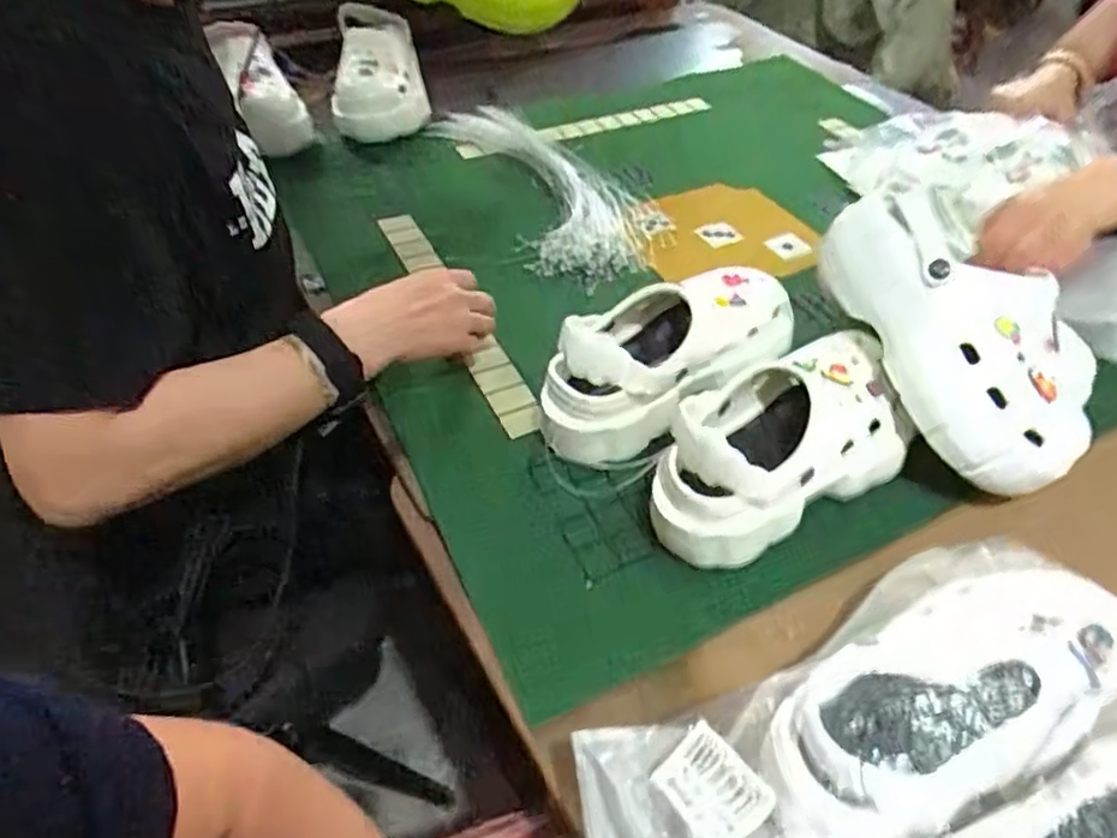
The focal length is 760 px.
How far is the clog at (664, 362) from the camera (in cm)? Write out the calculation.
Edges: (540, 411), (794, 314)
Actual span ≈ 23.7 cm
Apparent span = √((794 − 540)² + (411 − 314)²) = 272 px
Depth = focal length × actual span ÷ apparent span = 760 × 23.7 ÷ 272 = 66.2 cm
